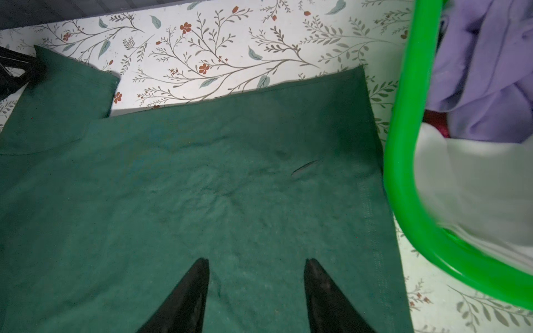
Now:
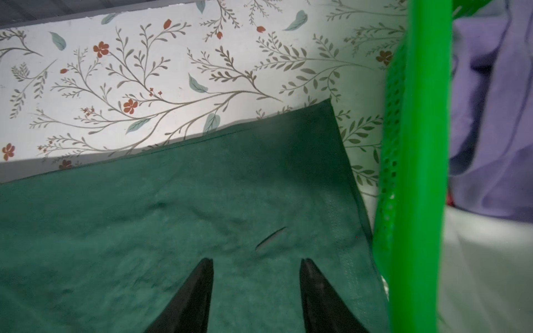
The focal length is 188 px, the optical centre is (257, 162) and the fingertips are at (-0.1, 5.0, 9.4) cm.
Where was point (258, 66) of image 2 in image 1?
[302, 41]
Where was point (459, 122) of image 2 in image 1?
[453, 68]
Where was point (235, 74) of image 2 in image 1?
[284, 46]
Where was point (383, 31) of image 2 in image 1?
[409, 14]
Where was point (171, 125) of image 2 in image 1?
[233, 83]
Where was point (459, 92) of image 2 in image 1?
[453, 45]
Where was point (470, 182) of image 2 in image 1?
[461, 116]
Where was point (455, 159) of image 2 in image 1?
[450, 98]
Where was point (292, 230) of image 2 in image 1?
[322, 162]
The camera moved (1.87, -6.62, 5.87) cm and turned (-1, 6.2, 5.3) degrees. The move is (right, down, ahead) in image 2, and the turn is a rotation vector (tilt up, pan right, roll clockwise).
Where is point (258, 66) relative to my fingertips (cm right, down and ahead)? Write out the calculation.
In image 1: (302, 41)
Lens distortion: small, but non-square pixels can throw off triangulation
Depth ≈ 19.0 cm
Right of the camera ≈ 0.1 cm
Down from the camera ≈ -9.1 cm
From the fingertips = (right, down, depth) − fingertips = (0.1, -9.1, 19.0) − (-0.1, 5.0, 9.4) = (0.2, -14.1, 9.6) cm
Between the fingers? no
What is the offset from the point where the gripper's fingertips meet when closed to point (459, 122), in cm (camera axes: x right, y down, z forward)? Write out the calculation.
In image 1: (453, 68)
Lens distortion: small, but non-square pixels can throw off triangulation
Depth ≈ 10.6 cm
Right of the camera ≈ 11.5 cm
Down from the camera ≈ -2.1 cm
From the fingertips = (right, down, depth) − fingertips = (11.5, -2.1, 10.6) − (-0.1, 5.0, 9.4) = (11.6, -7.1, 1.2) cm
Between the fingers? no
